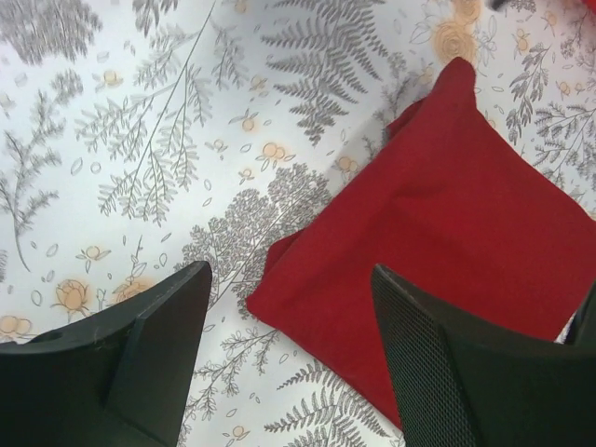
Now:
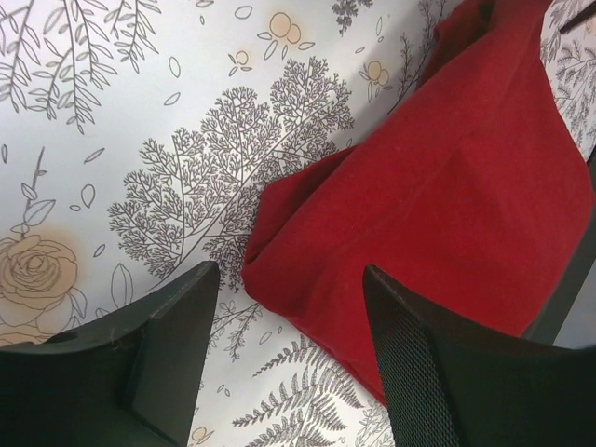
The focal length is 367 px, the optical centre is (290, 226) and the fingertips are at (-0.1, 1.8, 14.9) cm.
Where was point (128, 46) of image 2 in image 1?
[182, 178]
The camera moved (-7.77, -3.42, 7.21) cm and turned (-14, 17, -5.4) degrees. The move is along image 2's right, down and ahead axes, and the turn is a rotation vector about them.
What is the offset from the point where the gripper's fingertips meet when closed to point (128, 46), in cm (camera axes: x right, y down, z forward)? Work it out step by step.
Match in image 1: (182, 178)
Lens distortion: small
Without the rotation = (182, 178) rotated by (14, -17, 5.4) degrees = (45, 47)
Shift in x = 45 - 128 = -83 px
Pixels from centre = 45 - 290 = -245 px
Depth = (focal length * move right - pixels from centre * move ahead) / shift = (367 * (-7.77) - (-245) * 7.21) / (-83) = (-2851.59 - (-1766.45)) / (-83) = -1085.14 / (-83) = 13.1 cm
Right of the camera = (x - centre x) * depth / focal length = (128 - 290) * 13.1 / 367 = -5.8 cm
Down from the camera = (y - centre y) * depth / focal length = (46 - 226) * 13.1 / 367 = -6.4 cm
Offset = (right, down, depth) - fingertips = (-5.8, -6.4, 13.1) - (-0.1, 1.8, 14.9) = (-5.7, -8.2, -1.8) cm
If I closed now, would that point be between the fingertips? no
